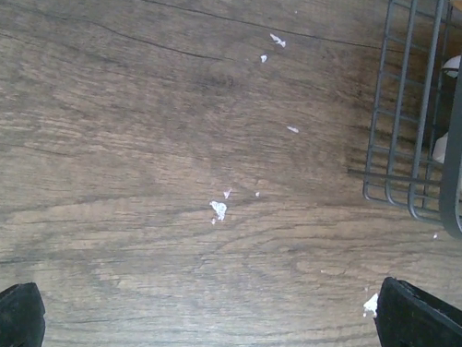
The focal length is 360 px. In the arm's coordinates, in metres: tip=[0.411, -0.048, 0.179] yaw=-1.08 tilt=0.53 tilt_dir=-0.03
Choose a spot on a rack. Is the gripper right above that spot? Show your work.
Rack: at (405, 132)
Where the gripper would land: (145, 226)
Gap right in the picture: about 0.228 m
Gap up in the picture: about 0.071 m
Picture right, in the arm's axes = (cos(yaw), sin(yaw)) = (cos(-1.08), sin(-1.08)) = (0.471, -0.882)
Picture up, in the arm's axes = (-sin(yaw), cos(yaw)) = (0.882, 0.471)
Move = gap right * picture right + gap up * picture up = 0.228 * (0.471, -0.882) + 0.071 * (0.882, 0.471) = (0.170, -0.168) m
Goal = tip + move = (0.411, -0.048) + (0.170, -0.168) = (0.581, -0.216) m
Length of the move = sqrt(0.170^2 + (-0.168)^2) = 0.239 m
Lined up (within 0.02 m)? 0.239 >= 0.02, so no
